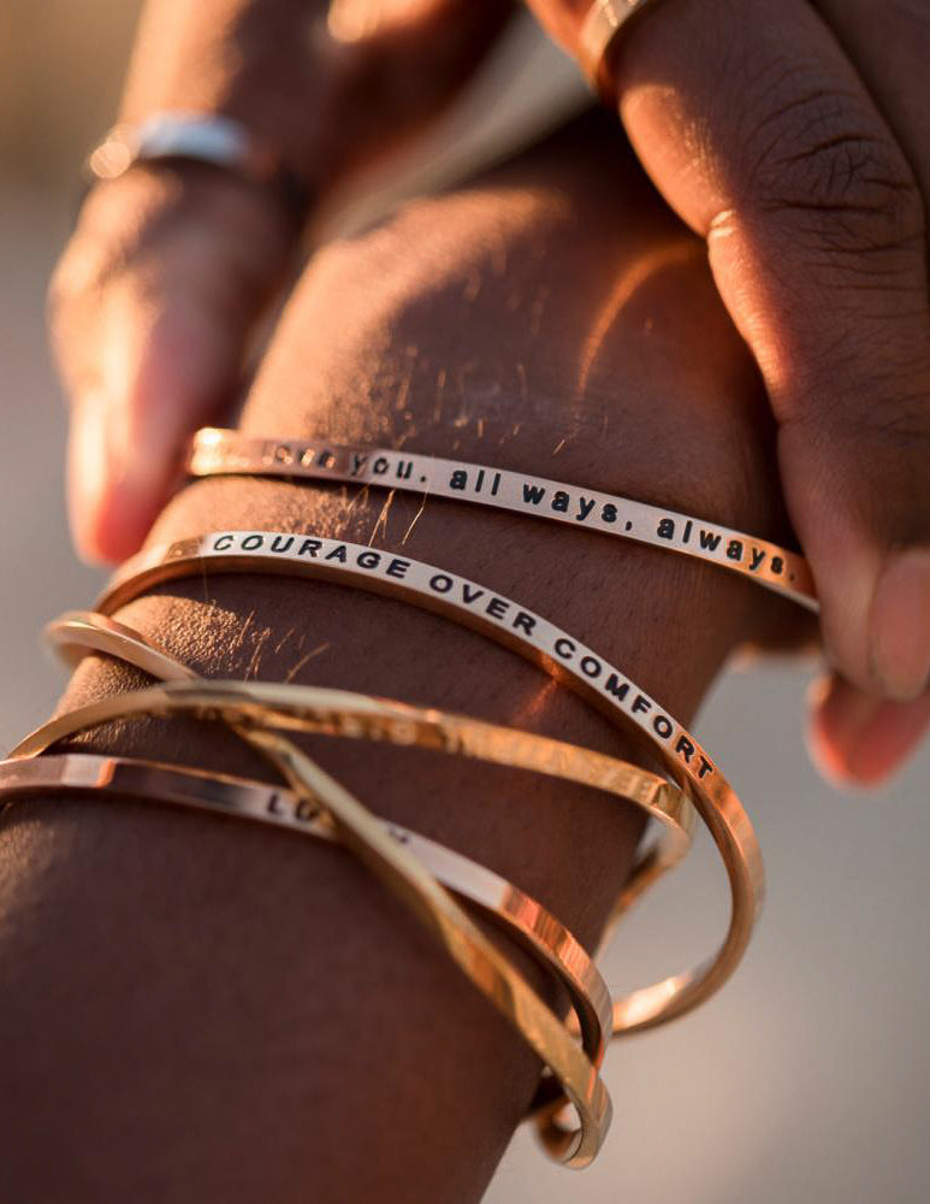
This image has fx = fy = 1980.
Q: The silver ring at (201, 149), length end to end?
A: 1.0 inches
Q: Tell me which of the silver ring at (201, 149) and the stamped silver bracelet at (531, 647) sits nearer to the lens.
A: the stamped silver bracelet
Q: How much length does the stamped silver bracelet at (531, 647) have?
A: 2.0 inches
